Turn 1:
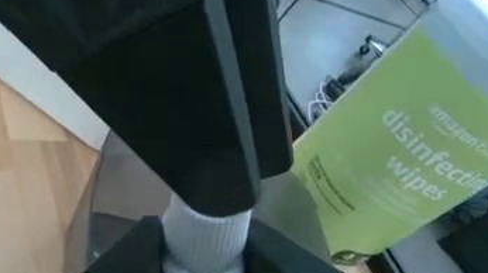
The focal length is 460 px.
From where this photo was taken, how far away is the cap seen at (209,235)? The cap seen at (209,235) sits about 0.088 m away.
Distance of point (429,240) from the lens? Roughly 2.305 m.
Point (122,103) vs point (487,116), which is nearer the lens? That would be point (122,103).
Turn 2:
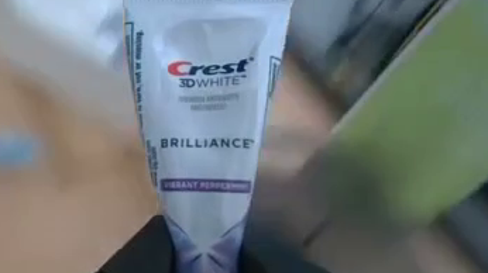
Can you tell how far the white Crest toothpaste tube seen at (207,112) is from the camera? Its depth is about 0.091 m.
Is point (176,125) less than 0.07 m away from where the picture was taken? no
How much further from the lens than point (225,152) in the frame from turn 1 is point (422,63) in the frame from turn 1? Depth difference is 0.215 m.
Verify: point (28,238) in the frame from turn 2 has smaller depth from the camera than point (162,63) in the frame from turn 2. no
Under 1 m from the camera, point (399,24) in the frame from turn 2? no
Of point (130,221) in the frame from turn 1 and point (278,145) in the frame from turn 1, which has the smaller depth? Point (278,145) in the frame from turn 1 is nearer the lens.
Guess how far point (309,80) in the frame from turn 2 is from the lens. Roughly 0.538 m from the viewpoint.
